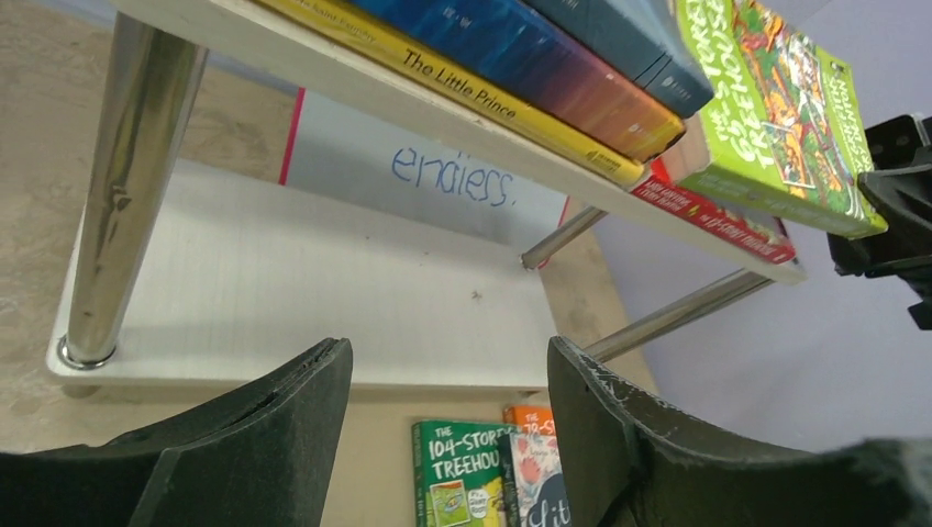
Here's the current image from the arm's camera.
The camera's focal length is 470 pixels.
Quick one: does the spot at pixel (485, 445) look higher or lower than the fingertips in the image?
In the image, the spot at pixel (485, 445) appears lower than the fingertips.
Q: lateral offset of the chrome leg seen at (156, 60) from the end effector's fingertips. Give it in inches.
My estimate is 3.4 in to the left.
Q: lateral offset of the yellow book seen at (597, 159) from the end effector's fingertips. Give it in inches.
My estimate is 2.5 in to the right.
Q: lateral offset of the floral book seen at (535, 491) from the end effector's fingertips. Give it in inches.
My estimate is 2.8 in to the right.
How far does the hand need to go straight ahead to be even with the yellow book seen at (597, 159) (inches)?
The yellow book seen at (597, 159): 3.7 in.
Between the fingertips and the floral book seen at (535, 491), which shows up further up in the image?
The fingertips are further up in the image.
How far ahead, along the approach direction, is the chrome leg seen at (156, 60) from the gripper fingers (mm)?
59 mm forward.
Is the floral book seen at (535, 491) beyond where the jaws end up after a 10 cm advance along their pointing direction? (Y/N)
N
